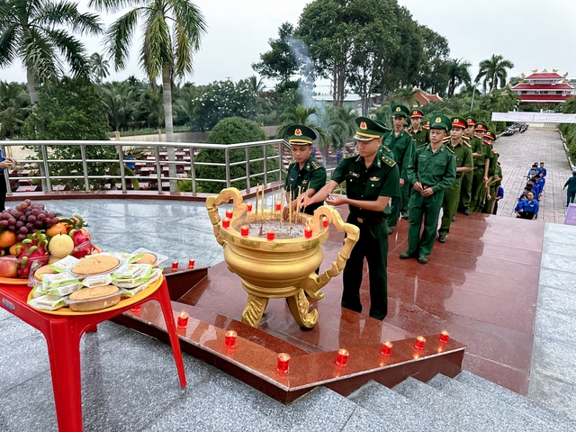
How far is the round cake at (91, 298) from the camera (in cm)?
141.7
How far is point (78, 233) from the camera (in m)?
1.879
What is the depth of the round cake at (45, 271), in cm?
158.8
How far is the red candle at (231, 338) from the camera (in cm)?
195.2
